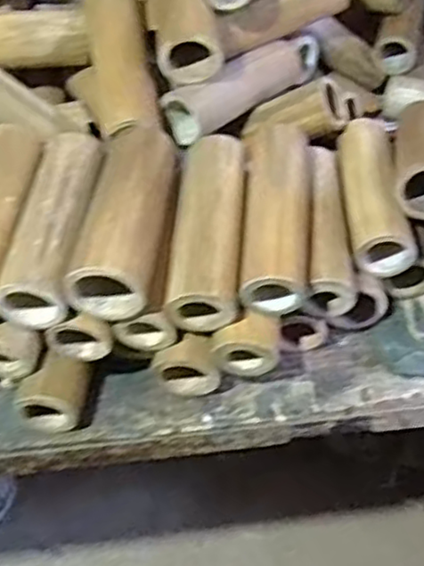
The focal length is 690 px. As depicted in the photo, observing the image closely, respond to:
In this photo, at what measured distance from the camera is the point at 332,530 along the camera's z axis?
3.419 ft

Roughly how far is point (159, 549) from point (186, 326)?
24.72 inches

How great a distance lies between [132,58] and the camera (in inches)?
25.75

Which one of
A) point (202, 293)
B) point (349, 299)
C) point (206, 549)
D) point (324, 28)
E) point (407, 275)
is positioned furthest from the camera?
point (206, 549)

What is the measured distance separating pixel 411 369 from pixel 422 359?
15mm

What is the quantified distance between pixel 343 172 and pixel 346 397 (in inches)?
8.57

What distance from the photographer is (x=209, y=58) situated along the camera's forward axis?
640 mm

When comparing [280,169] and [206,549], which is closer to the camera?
[280,169]

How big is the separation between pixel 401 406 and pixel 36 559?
71.3 cm

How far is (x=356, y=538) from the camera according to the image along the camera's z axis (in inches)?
40.64

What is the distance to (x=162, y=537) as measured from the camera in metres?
1.107

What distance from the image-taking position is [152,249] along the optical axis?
54.8 centimetres

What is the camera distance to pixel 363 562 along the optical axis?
3.334 feet

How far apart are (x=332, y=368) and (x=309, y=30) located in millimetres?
430

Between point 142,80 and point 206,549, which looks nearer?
point 142,80

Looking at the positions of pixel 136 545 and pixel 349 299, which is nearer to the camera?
pixel 349 299

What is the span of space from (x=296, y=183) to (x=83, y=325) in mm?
213

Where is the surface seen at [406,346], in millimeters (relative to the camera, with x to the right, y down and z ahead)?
(177, 57, 619)

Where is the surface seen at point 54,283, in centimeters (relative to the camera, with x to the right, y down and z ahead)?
(-11.6, -0.1, 52.9)

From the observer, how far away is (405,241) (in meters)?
0.589

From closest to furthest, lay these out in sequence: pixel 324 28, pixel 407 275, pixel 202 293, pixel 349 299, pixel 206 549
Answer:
pixel 202 293
pixel 349 299
pixel 407 275
pixel 324 28
pixel 206 549

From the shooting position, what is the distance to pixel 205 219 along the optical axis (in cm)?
57.1

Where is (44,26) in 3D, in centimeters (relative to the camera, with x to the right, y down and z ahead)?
(-16.5, -25.3, 67.9)
